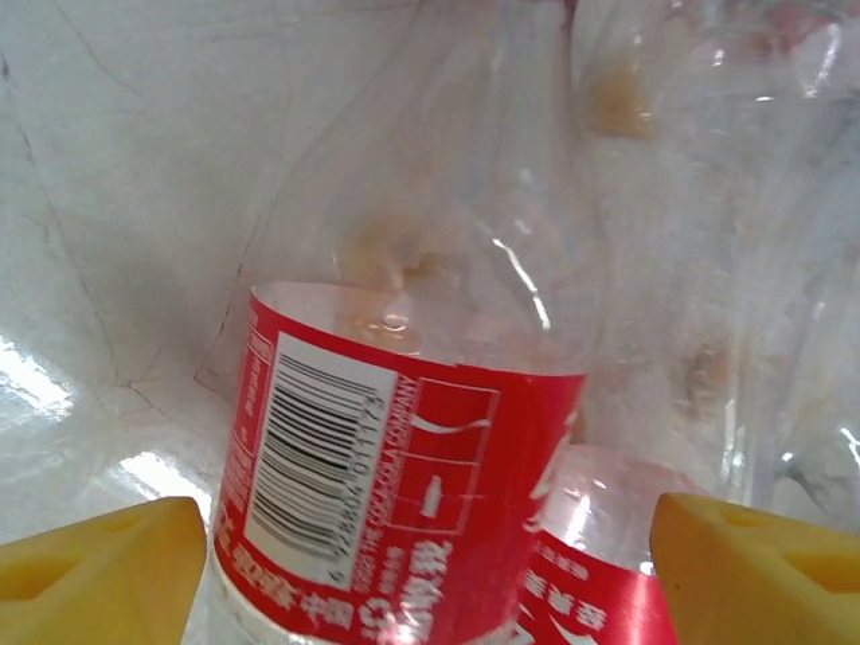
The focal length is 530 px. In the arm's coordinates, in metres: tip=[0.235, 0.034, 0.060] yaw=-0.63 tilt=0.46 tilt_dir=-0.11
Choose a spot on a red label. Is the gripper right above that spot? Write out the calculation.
Red label: at (351, 470)
Spot straight below the gripper: (354, 425)
Offset right in the picture ~ -0.014 m
Offset up in the picture ~ 0.016 m (measured in the arm's xy plane; from this camera angle, the point appears below the landing spot)
Picture right, in the arm's axes = (cos(yaw), sin(yaw)) = (cos(-0.63), sin(-0.63)) = (0.808, -0.589)
Picture up, in the arm's axes = (-sin(yaw), cos(yaw)) = (0.589, 0.808)
Move = offset right * picture right + offset up * picture up = -0.014 * (0.808, -0.589) + 0.016 * (0.589, 0.808) = (-0.002, 0.021) m
Target = tip + move = (0.235, 0.034) + (-0.002, 0.021) = (0.233, 0.055) m
Distance to move = sqrt((-0.002)**2 + 0.021**2) = 0.021 m
Lined up (within 0.02 m)? 0.021 >= 0.02, so no
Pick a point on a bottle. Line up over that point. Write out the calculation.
Bottle: at (422, 276)
Spot straight below the gripper: (354, 425)
Offset right in the picture ~ 0.019 m
Offset up in the picture ~ 0.037 m
Picture right, in the arm's axes = (cos(yaw), sin(yaw)) = (cos(-0.63), sin(-0.63)) = (0.808, -0.589)
Picture up, in the arm's axes = (-sin(yaw), cos(yaw)) = (0.589, 0.808)
Move = offset right * picture right + offset up * picture up = 0.019 * (0.808, -0.589) + 0.037 * (0.589, 0.808) = (0.037, 0.019) m
Target = tip + move = (0.235, 0.034) + (0.037, 0.019) = (0.272, 0.053) m
Distance to move = sqrt(0.037**2 + 0.019**2) = 0.042 m
Lined up before moving (within 0.02 m)? 0.042 >= 0.02, so no
